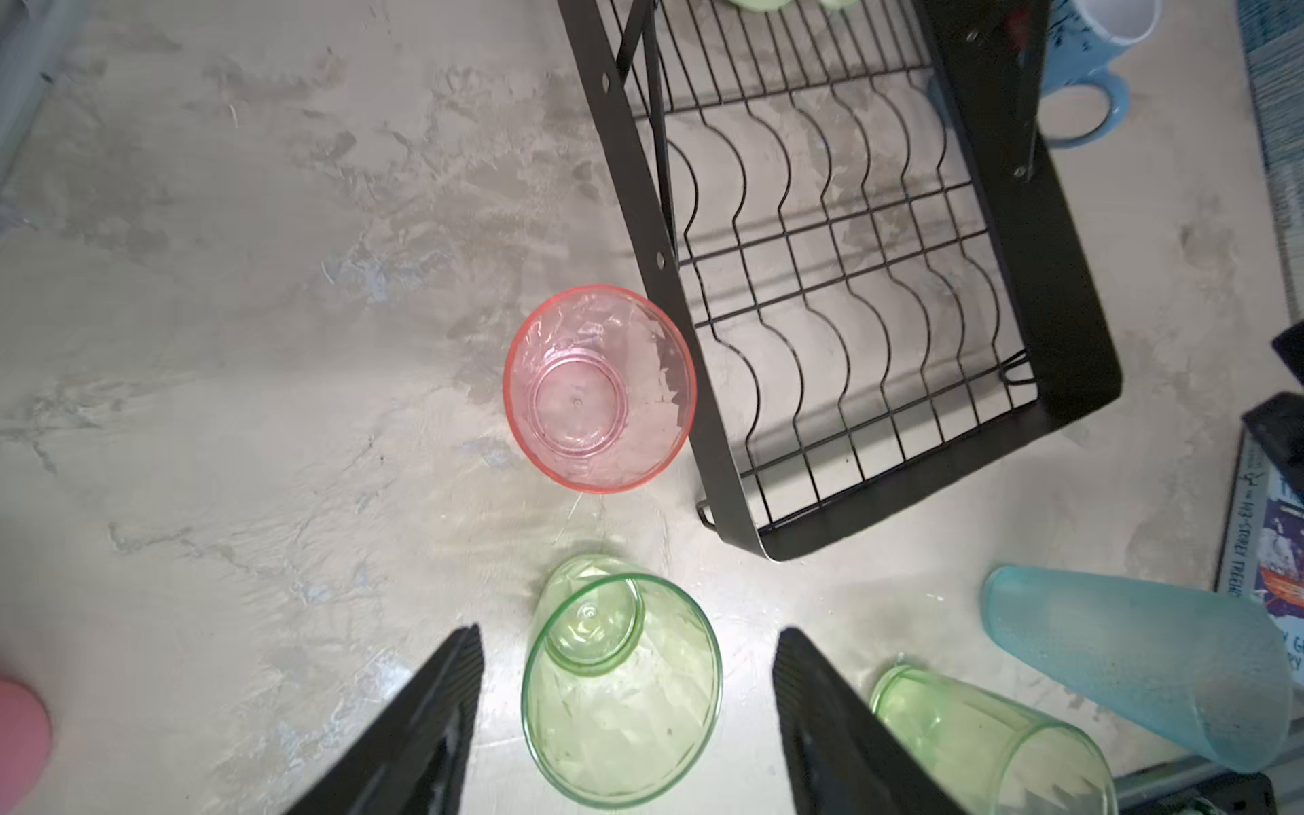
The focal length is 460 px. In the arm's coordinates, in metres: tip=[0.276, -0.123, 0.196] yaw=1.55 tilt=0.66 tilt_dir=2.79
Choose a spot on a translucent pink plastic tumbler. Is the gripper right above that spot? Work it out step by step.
Translucent pink plastic tumbler: at (600, 380)
Going straight down, the gripper lands at: (553, 536)
Error right in the picture ≈ 0.025 m
Error up in the picture ≈ 0.088 m
Picture right, in the arm's axes = (cos(yaw), sin(yaw)) = (cos(1.55), sin(1.55)) = (0.021, 1.000)
Picture up, in the arm's axes = (-sin(yaw), cos(yaw)) = (-1.000, 0.021)
Move = error right × picture right + error up × picture up = 0.025 × (0.021, 1.000) + 0.088 × (-1.000, 0.021) = (-0.087, 0.027) m
Goal = tip + move = (0.276, -0.123) + (-0.087, 0.027) = (0.189, -0.096) m
Distance to move = √((-0.087)² + 0.027²) = 0.091 m
Lined up (within 0.02 m)? 0.091 ≥ 0.02, so no
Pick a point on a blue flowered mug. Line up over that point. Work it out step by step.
Blue flowered mug: at (1093, 29)
Going straight down, the gripper lands at: (553, 536)
Error right in the picture ≈ 0.306 m
Error up in the picture ≈ 0.281 m
Picture right, in the arm's axes = (cos(yaw), sin(yaw)) = (cos(1.55), sin(1.55)) = (0.021, 1.000)
Picture up, in the arm's axes = (-sin(yaw), cos(yaw)) = (-1.000, 0.021)
Move = error right × picture right + error up × picture up = 0.306 × (0.021, 1.000) + 0.281 × (-1.000, 0.021) = (-0.275, 0.312) m
Goal = tip + move = (0.276, -0.123) + (-0.275, 0.312) = (0.001, 0.189) m
Distance to move = √((-0.275)² + 0.312²) = 0.416 m
Lined up already (within 0.02 m)? 0.416 ≥ 0.02, so no
